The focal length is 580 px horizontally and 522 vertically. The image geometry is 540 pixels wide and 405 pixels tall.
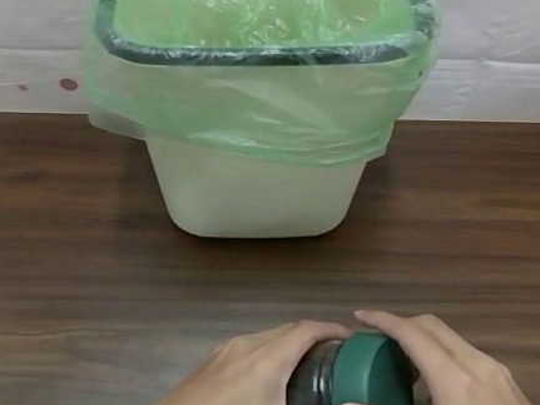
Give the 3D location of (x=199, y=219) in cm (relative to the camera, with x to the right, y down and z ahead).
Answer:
(-6.7, 1.7, 54.1)

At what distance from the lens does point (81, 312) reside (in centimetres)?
53.0

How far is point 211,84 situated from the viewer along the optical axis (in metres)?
0.354

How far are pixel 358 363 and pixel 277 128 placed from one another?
0.173 metres

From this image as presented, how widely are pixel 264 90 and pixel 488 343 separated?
0.329m

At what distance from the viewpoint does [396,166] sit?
2.096 feet

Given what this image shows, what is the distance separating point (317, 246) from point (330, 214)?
0.133 feet

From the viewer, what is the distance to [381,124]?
40.7 cm

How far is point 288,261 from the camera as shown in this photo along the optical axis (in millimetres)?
567

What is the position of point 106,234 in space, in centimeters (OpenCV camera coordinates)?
(-16.7, 3.6, 58.5)

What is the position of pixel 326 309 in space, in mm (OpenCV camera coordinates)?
(50, 108, 539)

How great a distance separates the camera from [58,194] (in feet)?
2.022

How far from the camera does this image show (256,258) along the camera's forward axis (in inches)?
22.42

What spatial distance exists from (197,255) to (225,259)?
28 millimetres

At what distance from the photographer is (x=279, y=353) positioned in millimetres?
375

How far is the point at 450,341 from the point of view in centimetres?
36.9
